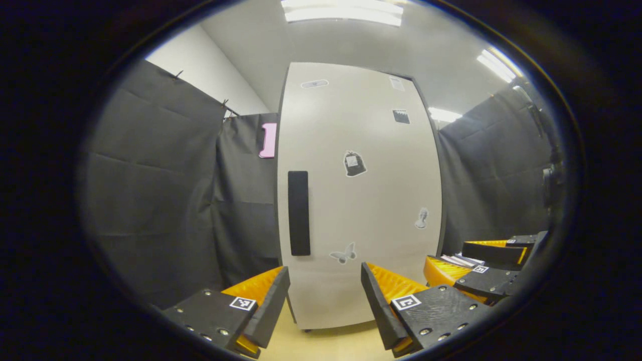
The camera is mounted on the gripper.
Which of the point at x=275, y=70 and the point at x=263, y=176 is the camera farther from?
point at x=275, y=70
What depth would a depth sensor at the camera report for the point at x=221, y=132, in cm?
103.2
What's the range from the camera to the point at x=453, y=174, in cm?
92.5
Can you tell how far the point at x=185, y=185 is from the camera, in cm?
68.8
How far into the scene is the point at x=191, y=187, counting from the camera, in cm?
72.9
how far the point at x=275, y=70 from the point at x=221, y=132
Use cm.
174.6
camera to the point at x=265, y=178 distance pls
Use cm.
100.6
